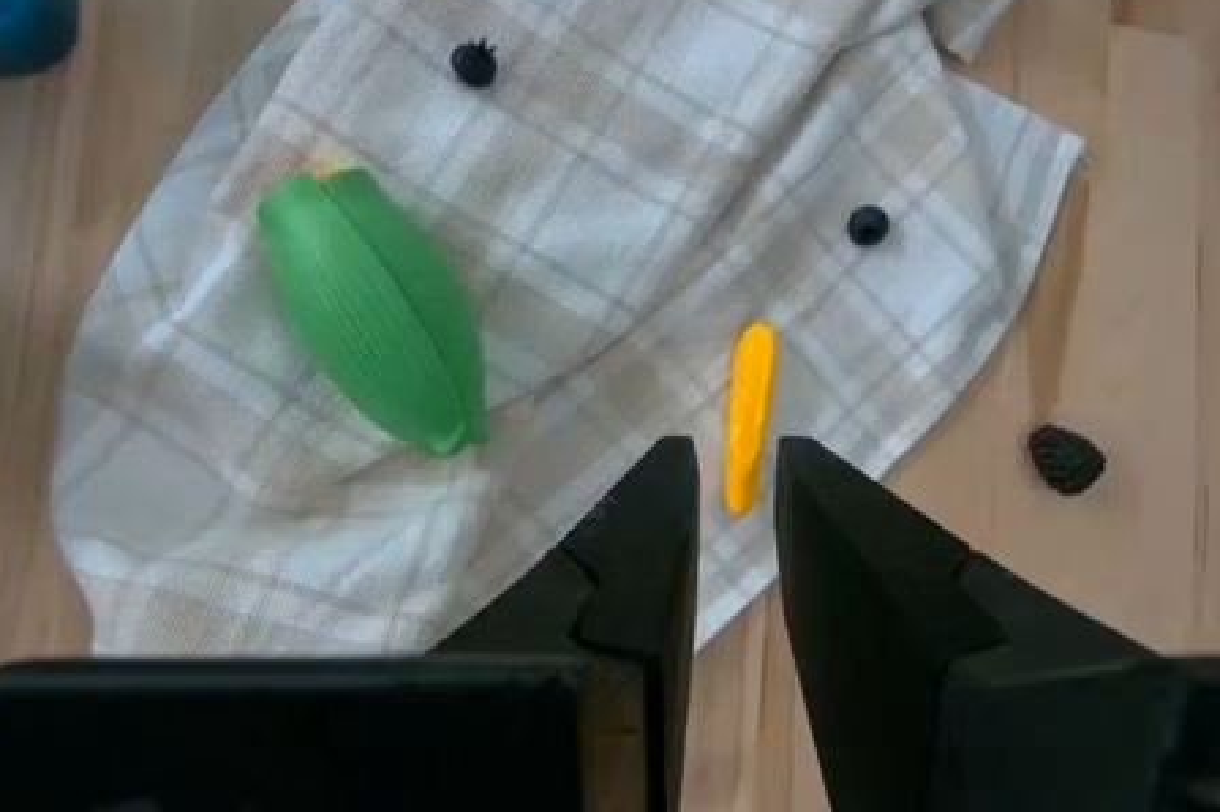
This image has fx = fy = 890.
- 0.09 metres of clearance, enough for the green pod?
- Yes.
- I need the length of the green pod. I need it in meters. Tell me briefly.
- close to 0.089 metres
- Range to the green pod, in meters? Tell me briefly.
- Its depth is about 0.241 metres.
